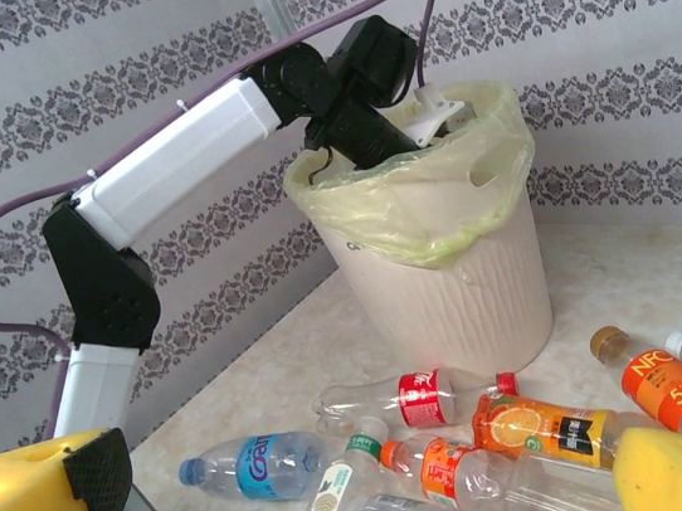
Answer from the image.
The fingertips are 0.36m off the table.
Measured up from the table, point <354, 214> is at 0.27m.
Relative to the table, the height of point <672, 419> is 0.05m.
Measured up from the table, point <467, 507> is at 0.03m.
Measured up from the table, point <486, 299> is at 0.12m.
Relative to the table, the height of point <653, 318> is 0.00m.
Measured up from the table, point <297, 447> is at 0.06m.
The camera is 0.43m above the table.
